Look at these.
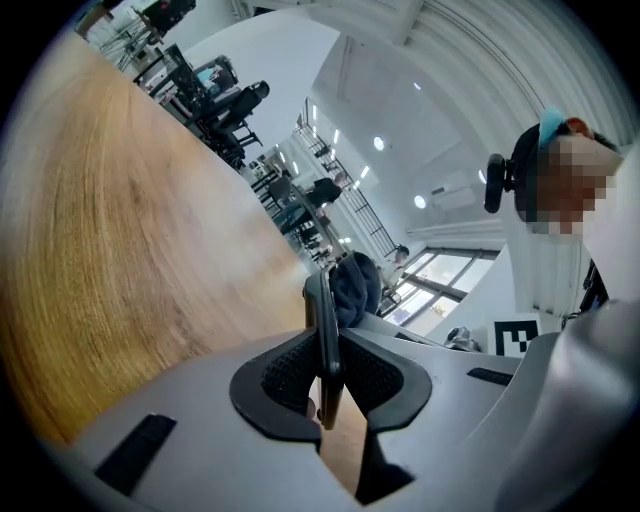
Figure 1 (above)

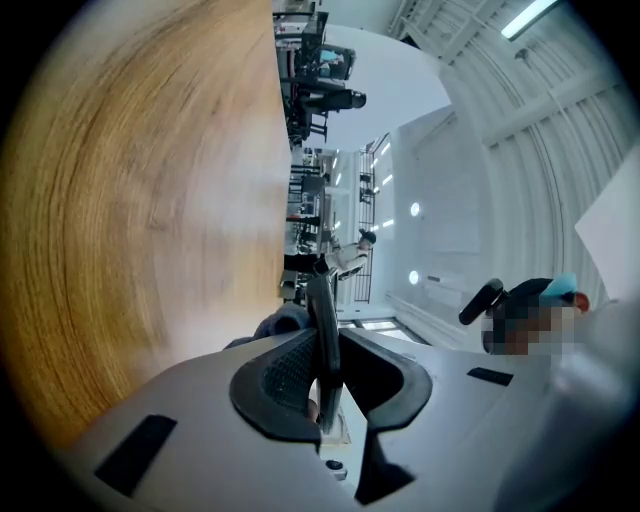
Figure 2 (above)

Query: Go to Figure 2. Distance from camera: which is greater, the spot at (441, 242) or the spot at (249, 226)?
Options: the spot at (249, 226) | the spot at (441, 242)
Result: the spot at (441, 242)
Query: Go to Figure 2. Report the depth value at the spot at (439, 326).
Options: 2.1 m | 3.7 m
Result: 3.7 m
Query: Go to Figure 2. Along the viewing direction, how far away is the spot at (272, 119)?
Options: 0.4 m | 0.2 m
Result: 0.4 m
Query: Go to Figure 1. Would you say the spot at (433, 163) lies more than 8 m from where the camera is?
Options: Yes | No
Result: No
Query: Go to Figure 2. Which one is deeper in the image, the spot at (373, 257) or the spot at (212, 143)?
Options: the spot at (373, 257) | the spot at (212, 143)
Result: the spot at (373, 257)
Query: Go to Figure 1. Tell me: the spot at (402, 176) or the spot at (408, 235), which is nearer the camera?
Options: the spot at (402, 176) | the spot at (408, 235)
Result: the spot at (402, 176)
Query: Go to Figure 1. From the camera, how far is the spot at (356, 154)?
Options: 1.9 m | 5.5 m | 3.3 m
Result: 5.5 m
